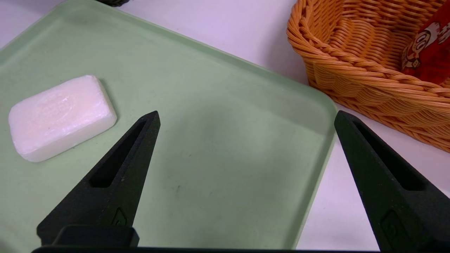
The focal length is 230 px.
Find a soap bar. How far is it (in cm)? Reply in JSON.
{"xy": [66, 114], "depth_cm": 21.0}
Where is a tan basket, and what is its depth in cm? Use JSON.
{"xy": [350, 35], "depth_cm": 27.4}
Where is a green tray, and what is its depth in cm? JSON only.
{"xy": [246, 138], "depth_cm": 22.9}
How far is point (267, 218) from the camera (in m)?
0.197
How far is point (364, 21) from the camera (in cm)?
28.4
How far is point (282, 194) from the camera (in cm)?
20.5
